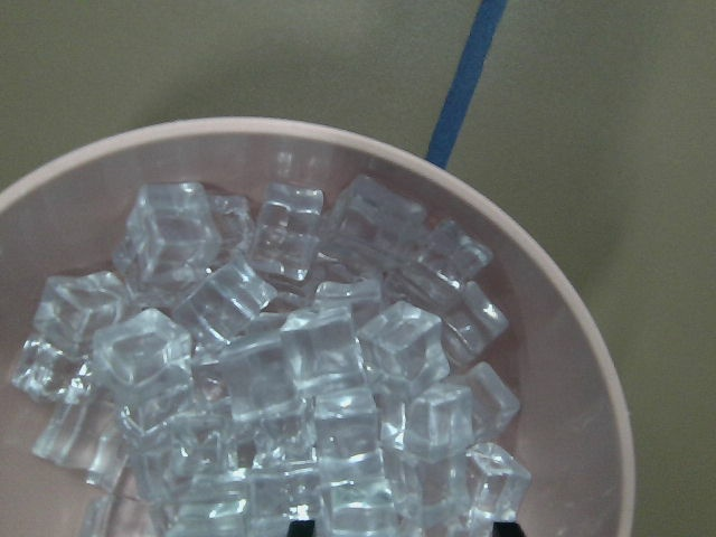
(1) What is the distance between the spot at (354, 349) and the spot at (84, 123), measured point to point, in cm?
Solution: They're about 15.0 cm apart.
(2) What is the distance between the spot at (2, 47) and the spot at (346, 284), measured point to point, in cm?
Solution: They're about 17.2 cm apart.
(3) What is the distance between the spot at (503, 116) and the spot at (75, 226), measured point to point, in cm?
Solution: They're about 16.4 cm apart.
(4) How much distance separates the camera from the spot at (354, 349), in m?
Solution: Roughly 0.164 m.
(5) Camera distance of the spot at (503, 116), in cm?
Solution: The spot at (503, 116) sits about 21.4 cm away.
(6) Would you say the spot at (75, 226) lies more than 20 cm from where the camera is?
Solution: No.
